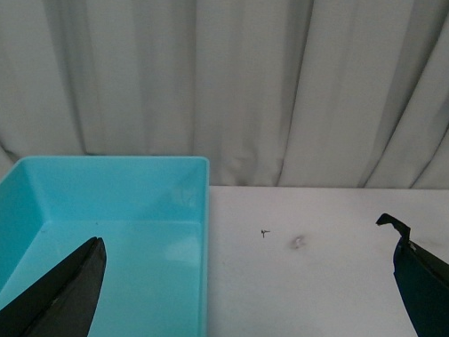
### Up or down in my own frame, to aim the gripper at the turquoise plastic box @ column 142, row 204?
down

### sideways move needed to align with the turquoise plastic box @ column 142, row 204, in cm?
10.0 left

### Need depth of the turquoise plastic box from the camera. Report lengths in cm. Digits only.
48.1

